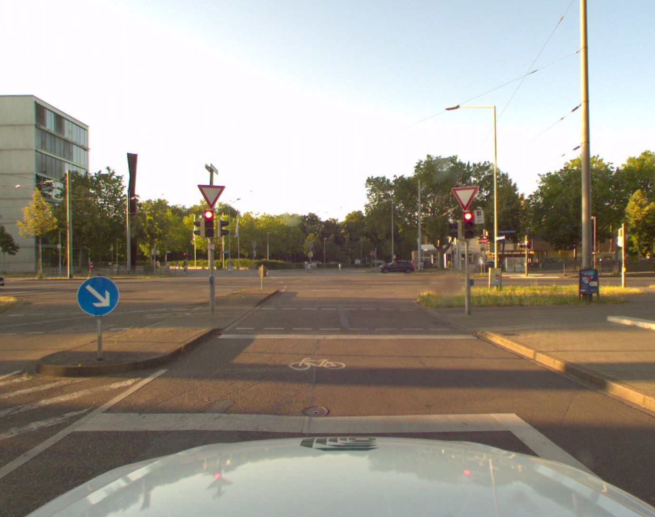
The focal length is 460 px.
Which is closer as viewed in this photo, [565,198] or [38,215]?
[38,215]

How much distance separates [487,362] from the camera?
728 centimetres

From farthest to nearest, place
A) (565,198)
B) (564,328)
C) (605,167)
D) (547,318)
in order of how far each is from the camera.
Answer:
(605,167)
(565,198)
(547,318)
(564,328)

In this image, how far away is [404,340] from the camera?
30.9 ft

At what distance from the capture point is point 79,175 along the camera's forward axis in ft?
248

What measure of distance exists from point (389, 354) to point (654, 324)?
6254mm

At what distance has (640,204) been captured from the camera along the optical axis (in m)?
47.1

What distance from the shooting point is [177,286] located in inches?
1096

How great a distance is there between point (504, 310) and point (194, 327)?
9.69m

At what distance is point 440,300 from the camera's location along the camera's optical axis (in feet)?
57.6

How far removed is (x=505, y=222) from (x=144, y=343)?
56440 millimetres

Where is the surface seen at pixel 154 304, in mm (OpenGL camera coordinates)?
(-6754, -1801, -18136)

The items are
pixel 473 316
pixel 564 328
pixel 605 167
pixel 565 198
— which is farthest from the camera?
pixel 605 167

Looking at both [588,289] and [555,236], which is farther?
[555,236]

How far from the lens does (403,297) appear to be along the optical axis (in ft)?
67.5

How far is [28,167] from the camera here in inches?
2732

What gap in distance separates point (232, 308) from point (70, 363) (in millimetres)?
9133

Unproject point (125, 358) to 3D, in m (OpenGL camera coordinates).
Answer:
(-3.04, -1.49, -7.01)

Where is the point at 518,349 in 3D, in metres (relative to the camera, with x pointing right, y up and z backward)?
(3.43, -1.61, -8.23)

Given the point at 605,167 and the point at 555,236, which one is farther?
the point at 605,167

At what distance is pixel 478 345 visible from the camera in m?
8.86

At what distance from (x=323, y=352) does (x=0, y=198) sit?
78.5 meters

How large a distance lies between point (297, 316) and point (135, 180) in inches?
2594
